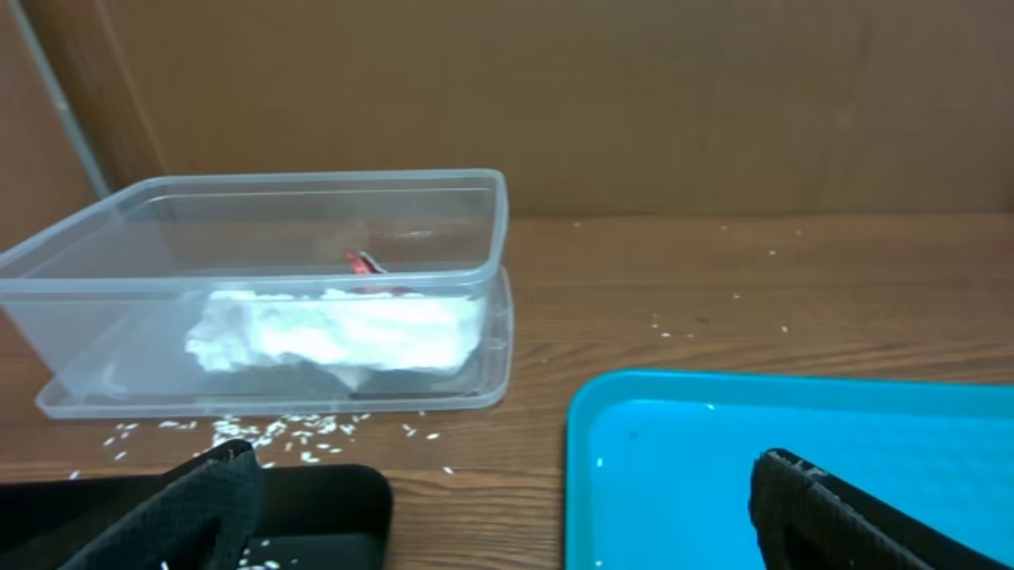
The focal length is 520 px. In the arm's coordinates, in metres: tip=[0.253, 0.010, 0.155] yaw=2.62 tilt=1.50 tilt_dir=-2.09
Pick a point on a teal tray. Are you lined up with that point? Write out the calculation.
Teal tray: pixel (670, 429)
Spot straight below the gripper: below the image
Gap right in the image ≈ 0.098 m
Gap up in the image ≈ 0.168 m
Image right, in the arm's axes = (cos(yaw), sin(yaw)) = (cos(2.62), sin(2.62)) = (-0.867, 0.498)
Image up, in the arm's axes = (-sin(yaw), cos(yaw)) = (-0.498, -0.867)
Move = gap right * image right + gap up * image up = 0.098 * (-0.867, 0.498) + 0.168 * (-0.498, -0.867) = (-0.169, -0.097) m
New position = tip + move = (0.253, 0.010) + (-0.169, -0.097) = (0.084, -0.087) m
Length of the move = sqrt((-0.169)^2 + (-0.097)^2) = 0.195 m
Lined up (within 0.02 m)? 0.195 >= 0.02, so no
